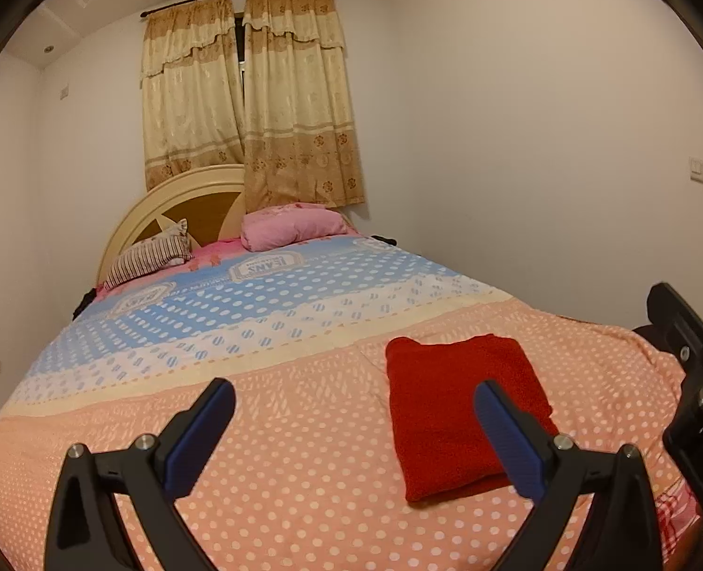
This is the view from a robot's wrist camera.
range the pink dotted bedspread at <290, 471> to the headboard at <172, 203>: 1.81m
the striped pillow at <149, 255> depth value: 1.34m
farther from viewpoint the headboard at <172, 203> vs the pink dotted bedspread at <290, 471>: the headboard
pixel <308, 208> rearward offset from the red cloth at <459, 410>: 1.41m
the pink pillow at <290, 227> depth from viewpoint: 1.42m
